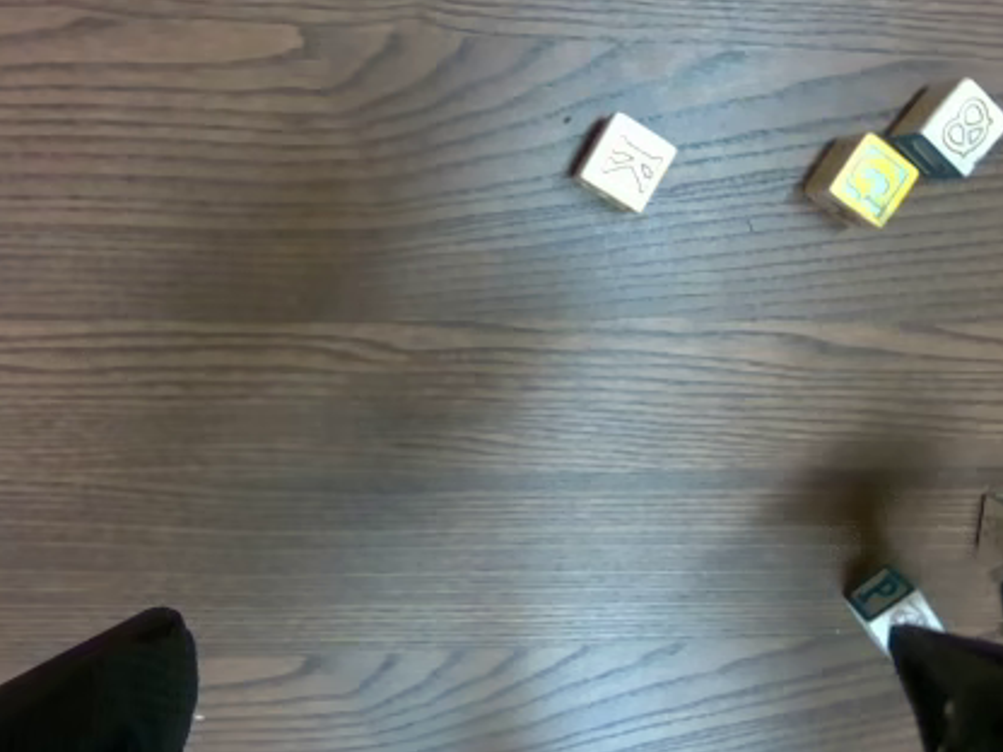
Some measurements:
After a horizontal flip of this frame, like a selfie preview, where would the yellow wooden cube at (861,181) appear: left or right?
left

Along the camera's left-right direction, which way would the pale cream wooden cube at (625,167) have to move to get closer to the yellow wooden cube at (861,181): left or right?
right

